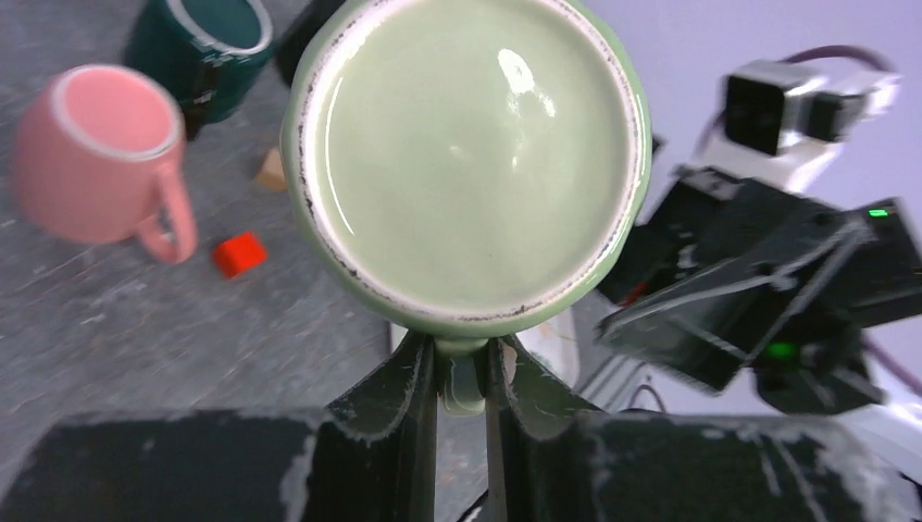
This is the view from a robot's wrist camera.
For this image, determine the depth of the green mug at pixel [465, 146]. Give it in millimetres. Around 93 mm.
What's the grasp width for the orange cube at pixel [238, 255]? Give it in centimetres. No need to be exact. Around 4 cm, I'd say.
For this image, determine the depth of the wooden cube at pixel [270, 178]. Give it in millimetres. Roughly 403 mm from the viewpoint.
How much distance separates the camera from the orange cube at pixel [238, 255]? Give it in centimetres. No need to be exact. Roughly 35 cm.
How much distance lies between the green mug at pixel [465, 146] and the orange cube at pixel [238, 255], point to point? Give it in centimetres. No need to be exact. It comes to 31 cm.
